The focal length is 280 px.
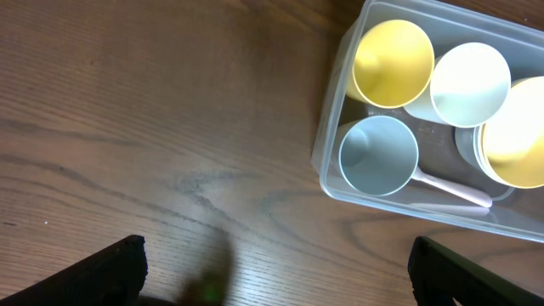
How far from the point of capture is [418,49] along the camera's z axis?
0.250 metres

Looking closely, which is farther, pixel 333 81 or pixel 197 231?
pixel 197 231

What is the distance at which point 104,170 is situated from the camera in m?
0.323

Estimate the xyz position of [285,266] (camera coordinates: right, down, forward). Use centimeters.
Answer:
(1.4, 14.7, 35.8)

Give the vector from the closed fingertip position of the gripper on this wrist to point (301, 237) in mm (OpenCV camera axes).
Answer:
(36, 74, 259)

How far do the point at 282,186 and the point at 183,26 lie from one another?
218 mm

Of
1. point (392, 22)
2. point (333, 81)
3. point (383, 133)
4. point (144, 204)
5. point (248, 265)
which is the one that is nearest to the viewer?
point (392, 22)

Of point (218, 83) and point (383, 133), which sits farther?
point (218, 83)

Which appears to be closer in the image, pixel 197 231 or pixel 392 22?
pixel 392 22

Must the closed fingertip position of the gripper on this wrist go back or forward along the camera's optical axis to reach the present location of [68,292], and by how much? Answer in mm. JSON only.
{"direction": "back", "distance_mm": 30}

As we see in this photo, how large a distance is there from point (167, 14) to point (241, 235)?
0.896ft

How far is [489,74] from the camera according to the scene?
0.257m

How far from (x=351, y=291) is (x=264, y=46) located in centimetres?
33.6

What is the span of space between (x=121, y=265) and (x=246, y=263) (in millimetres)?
290

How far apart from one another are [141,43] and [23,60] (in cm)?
12.8

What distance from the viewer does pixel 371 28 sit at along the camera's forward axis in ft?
0.844

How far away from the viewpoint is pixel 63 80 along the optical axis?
30.6 cm

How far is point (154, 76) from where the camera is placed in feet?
1.029

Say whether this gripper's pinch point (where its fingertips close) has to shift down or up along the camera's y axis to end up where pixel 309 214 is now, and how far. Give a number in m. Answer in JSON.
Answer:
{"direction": "down", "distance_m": 0.044}

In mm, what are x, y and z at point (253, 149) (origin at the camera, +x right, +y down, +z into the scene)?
(-25, -5, 334)

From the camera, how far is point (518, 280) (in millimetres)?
389

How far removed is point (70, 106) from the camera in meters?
0.310

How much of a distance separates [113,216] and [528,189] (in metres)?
0.540

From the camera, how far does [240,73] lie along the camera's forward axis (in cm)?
32.1

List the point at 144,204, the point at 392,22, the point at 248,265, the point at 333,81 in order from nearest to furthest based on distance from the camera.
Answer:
the point at 392,22 < the point at 333,81 < the point at 144,204 < the point at 248,265

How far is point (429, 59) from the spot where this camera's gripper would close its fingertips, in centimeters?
23.2

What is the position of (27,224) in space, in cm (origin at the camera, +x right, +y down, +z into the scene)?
(-29.3, 8.5, 32.4)
